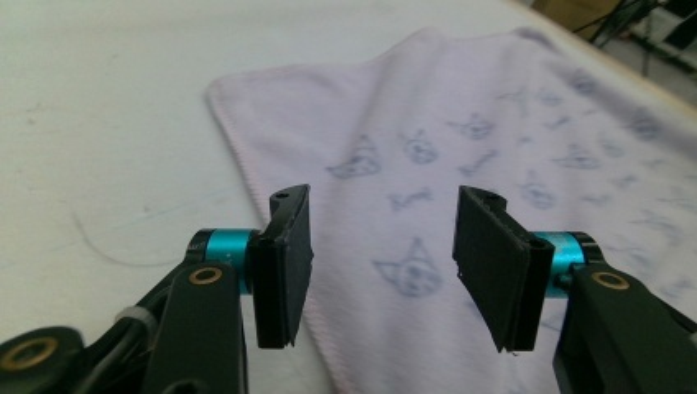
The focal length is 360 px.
**Question:** I'd like the distance from the camera to point 20,209. Measure in cm. No need to be exact. Just the number.
**Answer:** 13

**Question:** I'd like the distance from the camera to point 405,22. Measure in cm. No need to be exact. Just the number.
**Answer:** 32

**Question:** I'd like the distance from the camera to point 332,163. Measure in cm. No need to be exact. Just the number.
**Answer:** 18

**Question:** I'd like the distance from the camera to point 544,84. Measure in cm. No need to be exact. Just the number.
**Answer:** 31

**Question:** I'd like the distance from the camera to point 507,256. Measure in cm. No need to be exact. Just the number.
**Answer:** 8

**Question:** I'd like the distance from the camera to point 641,286. Measure in cm. No need to be exact. Just the number.
**Answer:** 6

**Question:** Checking: how far is point 20,209 from point 163,206? Measure in cm. No need to be exact. Just the number.
**Answer:** 5

